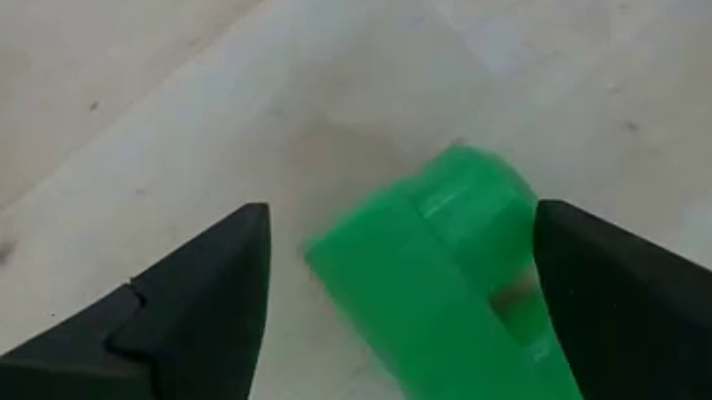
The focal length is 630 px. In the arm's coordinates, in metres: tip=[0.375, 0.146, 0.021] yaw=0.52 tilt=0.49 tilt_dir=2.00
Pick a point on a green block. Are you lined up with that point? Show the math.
Green block: at (443, 301)
Going straight down, the gripper lands at: (394, 221)
Offset right in the picture ≈ 0.009 m
Offset up in the picture ≈ -0.014 m
Picture right, in the arm's axes = (cos(yaw), sin(yaw)) = (cos(0.52), sin(0.52)) = (0.868, 0.497)
Picture up, in the arm's axes = (-sin(yaw), cos(yaw)) = (-0.497, 0.868)
Move = offset right × picture right + offset up × picture up = 0.009 × (0.868, 0.497) + (-0.014) × (-0.497, 0.868) = (0.015, -0.008) m
Target = tip + move = (0.375, 0.146) + (0.015, -0.008) = (0.390, 0.138) m
Distance to move = √(0.015² + (-0.008)²) = 0.017 m
Lined up (within 0.02 m)? 0.017 < 0.02, so yes
